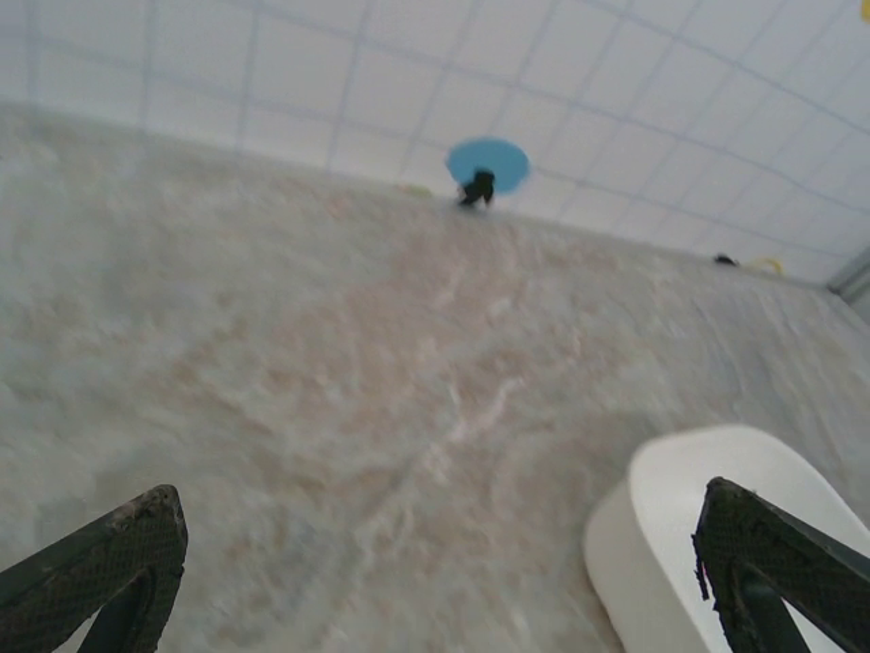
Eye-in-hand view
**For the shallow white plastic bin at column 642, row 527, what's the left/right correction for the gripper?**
Right: 3.7 in

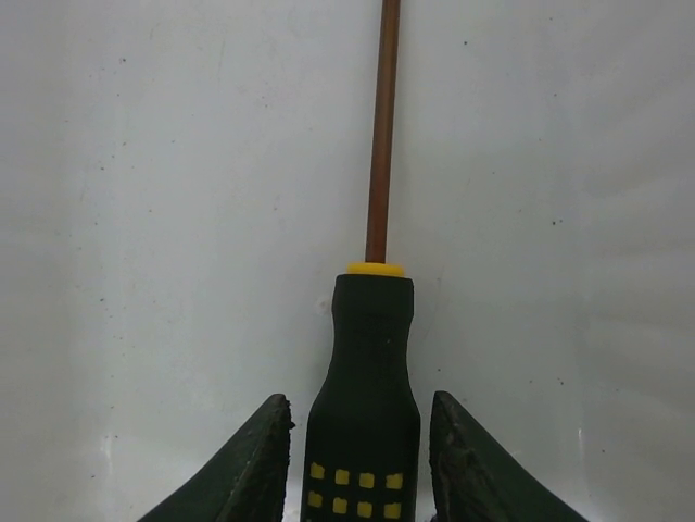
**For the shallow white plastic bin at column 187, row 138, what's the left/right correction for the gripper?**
Left: 1.9 in

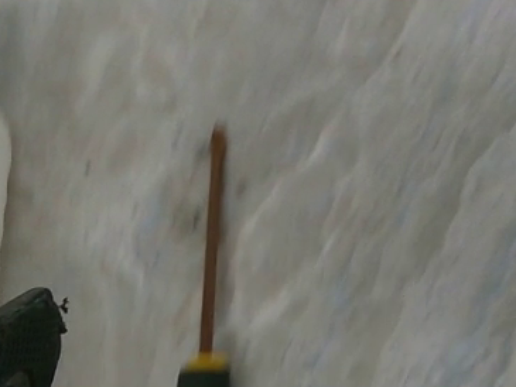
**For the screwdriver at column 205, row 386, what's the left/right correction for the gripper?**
Left: 1.5 in

